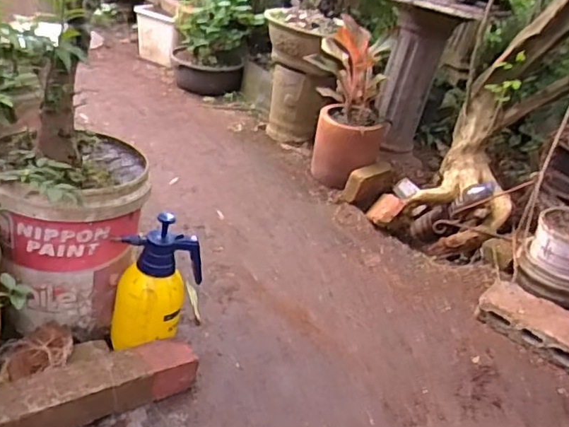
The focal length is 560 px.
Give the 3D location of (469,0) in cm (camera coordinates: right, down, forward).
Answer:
(47.9, -55.5, 153.5)

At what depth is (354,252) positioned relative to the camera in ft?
5.146

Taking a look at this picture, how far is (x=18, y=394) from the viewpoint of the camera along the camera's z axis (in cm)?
84.6

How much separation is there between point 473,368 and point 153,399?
0.700 m

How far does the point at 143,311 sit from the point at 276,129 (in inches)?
46.40

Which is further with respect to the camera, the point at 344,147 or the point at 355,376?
the point at 344,147

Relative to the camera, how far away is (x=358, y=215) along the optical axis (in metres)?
1.759

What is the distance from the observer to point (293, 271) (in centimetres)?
145.2

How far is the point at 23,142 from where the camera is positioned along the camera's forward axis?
101.8cm

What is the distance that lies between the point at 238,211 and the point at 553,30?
93.9 centimetres

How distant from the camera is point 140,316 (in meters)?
1.041

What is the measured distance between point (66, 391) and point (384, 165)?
1.314 metres

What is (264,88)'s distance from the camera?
2.288m

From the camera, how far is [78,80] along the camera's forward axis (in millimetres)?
2200

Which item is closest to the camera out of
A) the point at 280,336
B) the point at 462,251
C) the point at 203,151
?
the point at 280,336

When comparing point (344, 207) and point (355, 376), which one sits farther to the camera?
point (344, 207)

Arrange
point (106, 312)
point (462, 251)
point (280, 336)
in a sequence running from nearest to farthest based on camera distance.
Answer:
point (106, 312)
point (280, 336)
point (462, 251)

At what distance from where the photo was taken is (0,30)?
1.053 metres

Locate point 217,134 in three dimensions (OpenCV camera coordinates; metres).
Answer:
(-0.252, -0.289, 2.071)

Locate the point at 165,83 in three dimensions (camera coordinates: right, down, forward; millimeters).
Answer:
(-512, -552, 2378)

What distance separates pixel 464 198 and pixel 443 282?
0.950 feet

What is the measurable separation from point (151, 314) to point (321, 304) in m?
0.471

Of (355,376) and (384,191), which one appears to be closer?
(355,376)
